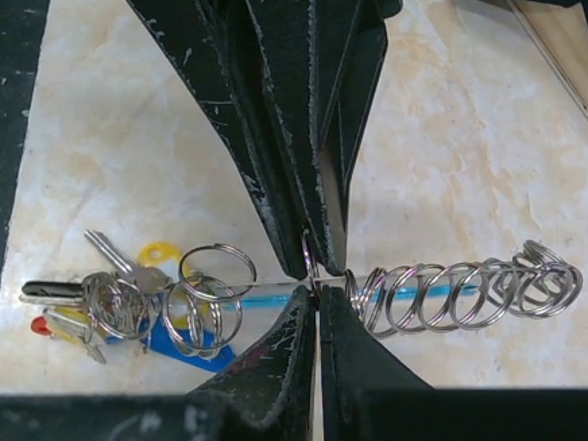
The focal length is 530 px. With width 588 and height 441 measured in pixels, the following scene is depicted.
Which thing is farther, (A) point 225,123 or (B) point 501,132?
(B) point 501,132

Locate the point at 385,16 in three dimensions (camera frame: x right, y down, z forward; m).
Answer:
(0.028, -0.063, 0.163)

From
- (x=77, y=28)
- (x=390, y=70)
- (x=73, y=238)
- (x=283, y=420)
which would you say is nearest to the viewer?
(x=283, y=420)

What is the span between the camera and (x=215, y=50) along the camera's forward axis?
12.0 centimetres

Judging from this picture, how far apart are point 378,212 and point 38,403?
290 millimetres

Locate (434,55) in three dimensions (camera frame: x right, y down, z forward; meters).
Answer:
(0.096, -0.112, 0.353)

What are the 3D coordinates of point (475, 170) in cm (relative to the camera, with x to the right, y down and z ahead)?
(12.0, -3.3, 34.2)

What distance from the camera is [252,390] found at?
0.258ft

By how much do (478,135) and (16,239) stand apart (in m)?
0.279

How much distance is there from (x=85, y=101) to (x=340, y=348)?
237 millimetres

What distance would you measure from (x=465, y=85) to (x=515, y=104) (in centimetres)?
4.2

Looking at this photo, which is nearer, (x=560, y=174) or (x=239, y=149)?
(x=239, y=149)

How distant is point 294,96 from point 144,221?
0.587 ft

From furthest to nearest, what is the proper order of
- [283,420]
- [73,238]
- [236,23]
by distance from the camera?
[73,238] > [236,23] > [283,420]

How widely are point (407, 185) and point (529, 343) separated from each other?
128 millimetres

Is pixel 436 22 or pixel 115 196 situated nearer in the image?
pixel 115 196

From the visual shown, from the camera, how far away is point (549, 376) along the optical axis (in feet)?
1.064

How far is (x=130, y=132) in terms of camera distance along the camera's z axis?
288mm

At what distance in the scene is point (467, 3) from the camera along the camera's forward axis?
0.371 m

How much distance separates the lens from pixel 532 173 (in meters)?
0.355

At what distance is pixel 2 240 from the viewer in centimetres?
27.5

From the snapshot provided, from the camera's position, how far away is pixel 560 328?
334 millimetres

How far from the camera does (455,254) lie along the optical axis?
1.065ft
